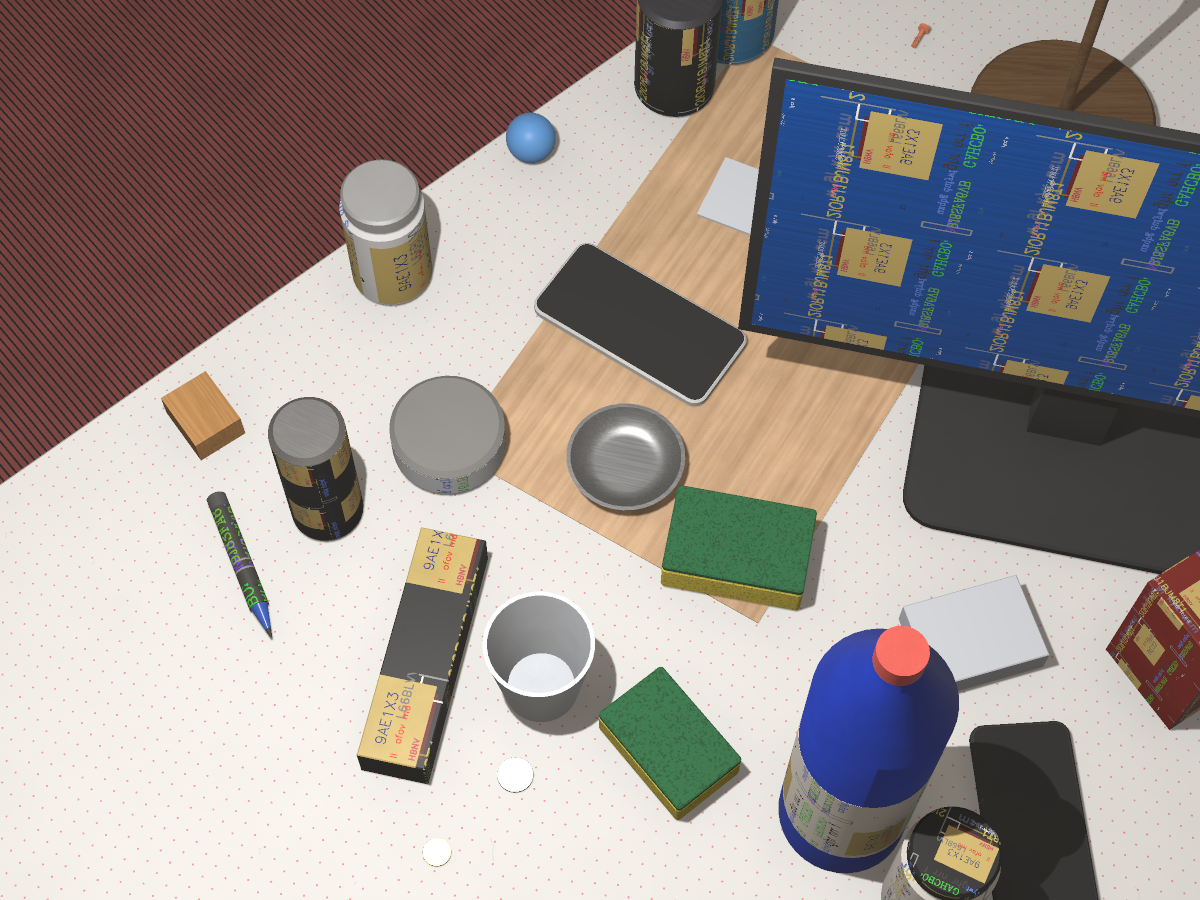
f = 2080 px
Input: Camera distance of the sponge located at (738,547)? In m, please. Just the number.
Output: 1.5
Input: Farther one, the spot at (1025,762) or the spot at (866,765)?
Output: spot at (1025,762)
Input: Can you tell how far the can located at (448,434) is from the camera? In m, please. Just the number.
Output: 1.5
Input: Distance from camera: which is greater, the spot at (1096,4) or the spot at (285,11)?
Output: spot at (285,11)
Input: What depth would a depth sensor at the camera report for the spot at (430,583)? In m, please. Just the number.
Output: 1.5
Input: Taking depth into account, what's the distance between the spot at (430,583) and the sponge located at (738,547)? In m, please. Just the number.
Output: 0.2
Input: Camera distance of the spot at (1021,712)? In m, please. Just the number.
Output: 1.5
Input: Determine the distance from the can located at (448,434) to the spot at (876,238). In m, please. Just the number.
Output: 0.4
